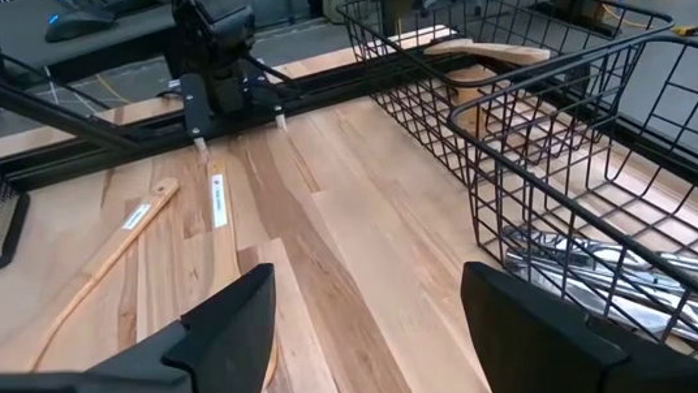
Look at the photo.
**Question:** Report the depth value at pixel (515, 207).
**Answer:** About 0.388 meters.

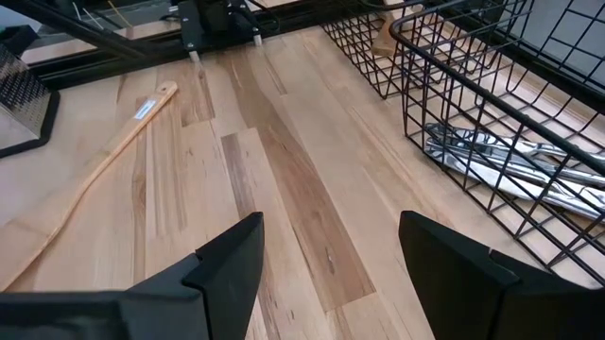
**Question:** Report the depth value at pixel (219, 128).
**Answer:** About 0.376 meters.

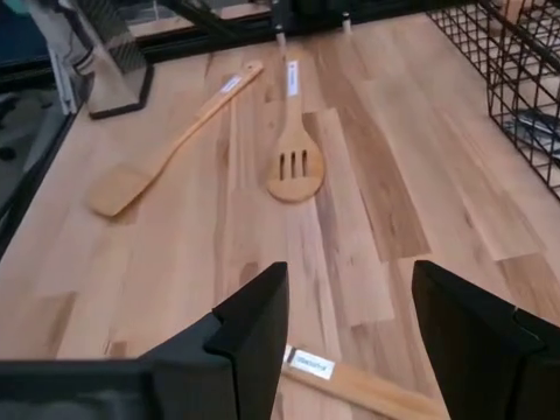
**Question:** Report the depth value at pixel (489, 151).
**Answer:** About 0.359 meters.

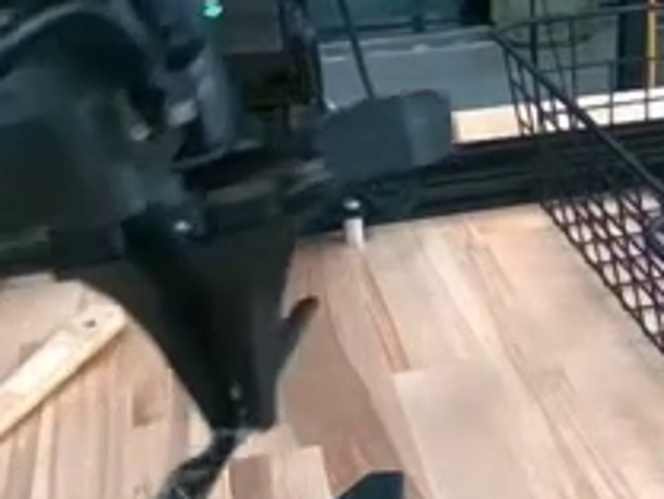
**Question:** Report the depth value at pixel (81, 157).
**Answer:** About 0.279 meters.

